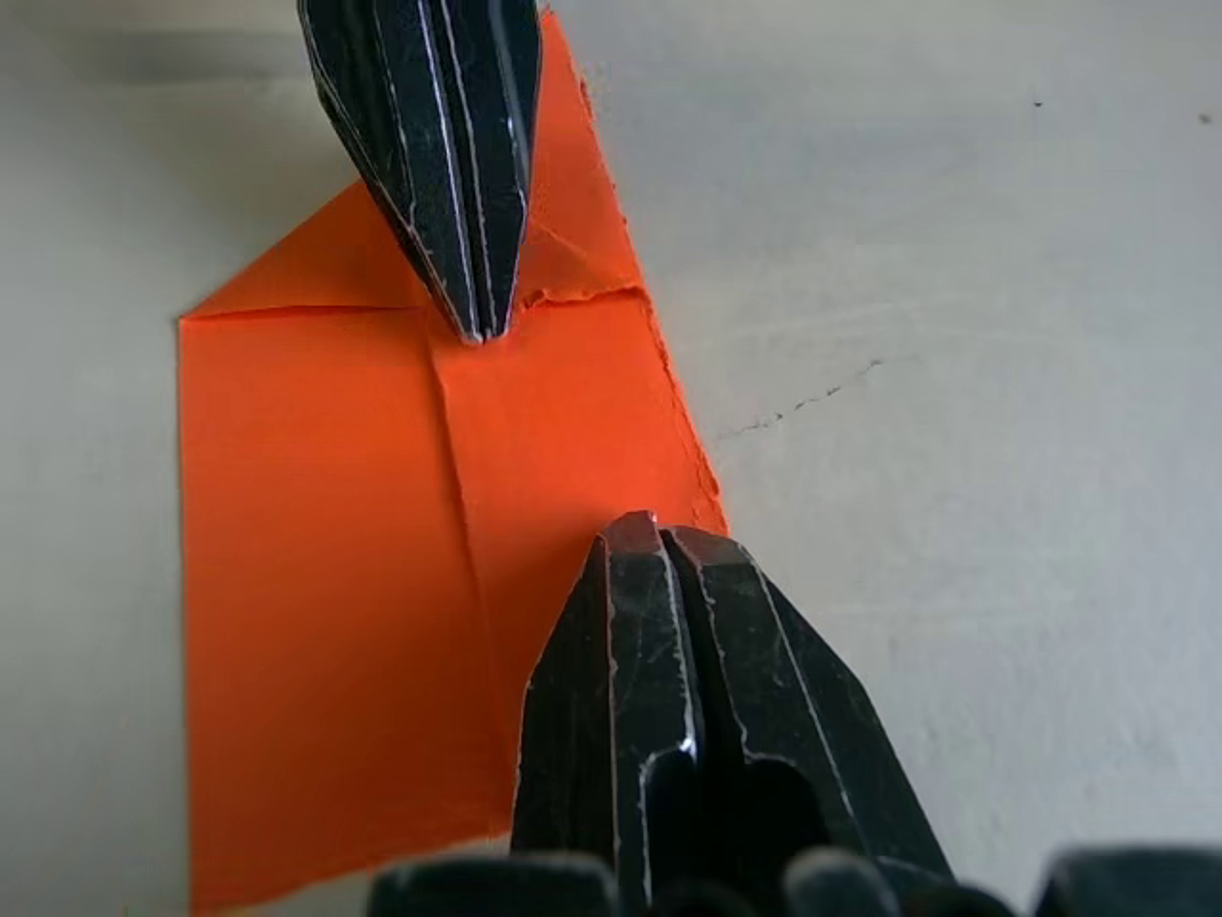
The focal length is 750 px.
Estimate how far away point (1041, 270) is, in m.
0.139
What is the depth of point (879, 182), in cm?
14.3
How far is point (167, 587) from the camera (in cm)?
9.4
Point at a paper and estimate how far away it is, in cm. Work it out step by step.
Position in the image: (401, 488)
Edge pixels: (184, 520), (674, 381)
Apparent size = sqrt((674 - 184)^2 + (520 - 381)^2) = 509 px
Real size ≈ 7.1 cm
Distance from the camera = focal length * real size / apparent size = 750 * 7.1 / 509 = 10.5 cm
